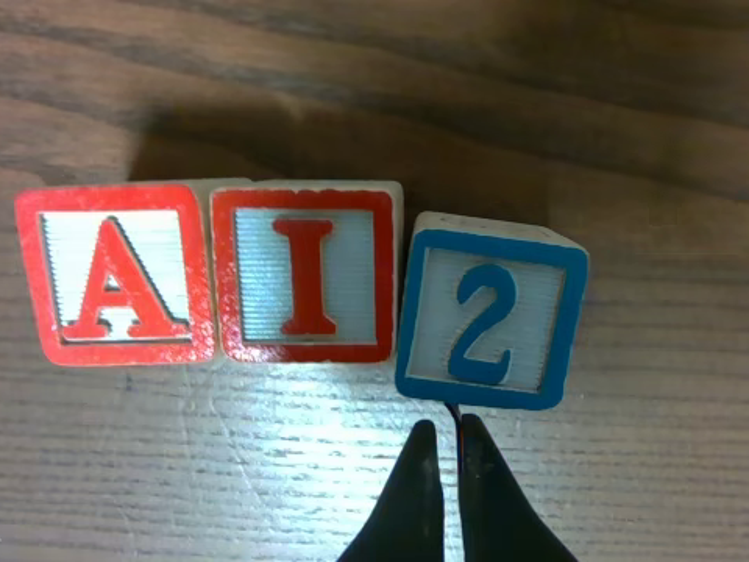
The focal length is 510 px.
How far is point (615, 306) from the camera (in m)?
0.116
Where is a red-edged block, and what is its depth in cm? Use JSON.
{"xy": [111, 236], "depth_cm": 8.1}
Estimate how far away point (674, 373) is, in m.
0.120
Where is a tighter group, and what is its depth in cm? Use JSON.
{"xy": [305, 244], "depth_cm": 8.2}
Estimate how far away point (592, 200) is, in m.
0.111
